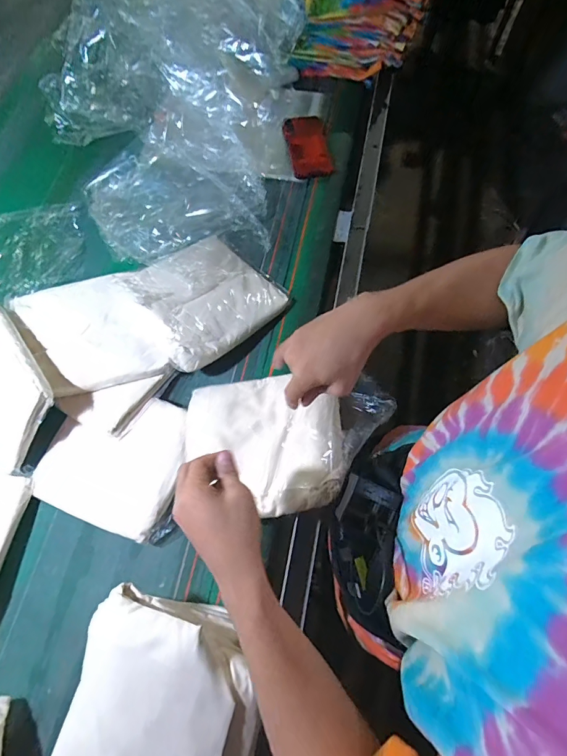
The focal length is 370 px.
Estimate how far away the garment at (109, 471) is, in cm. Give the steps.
Edge pixels: (157, 399), (100, 529)
Physical size: about 21.7 cm
Size in the image = sqrt((157 - 100)^2 + (529 - 399)^2) = 142 px
Depth = focal length * physical size / size in the image = 370 * 21.7 / 142 = 56.5 cm
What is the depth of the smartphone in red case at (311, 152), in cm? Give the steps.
Edge pixels: (299, 116), (314, 178)
Physical size: about 13.5 cm
Size in the image = sqrt((314 - 299)^2 + (178 - 116)^2) = 64 px
Depth = focal length * physical size / size in the image = 370 * 13.5 / 64 = 78.0 cm
